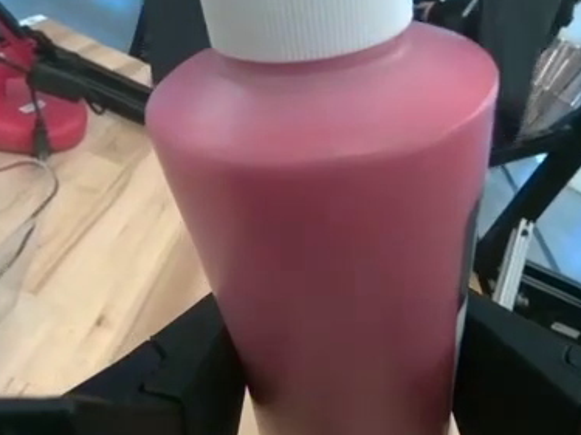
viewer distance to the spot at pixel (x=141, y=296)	17.5 in
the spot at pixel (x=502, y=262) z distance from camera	26.7 in
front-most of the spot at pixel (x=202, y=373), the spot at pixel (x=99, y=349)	The spot at pixel (x=202, y=373)
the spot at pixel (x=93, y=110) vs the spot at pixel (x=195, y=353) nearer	The spot at pixel (x=195, y=353)
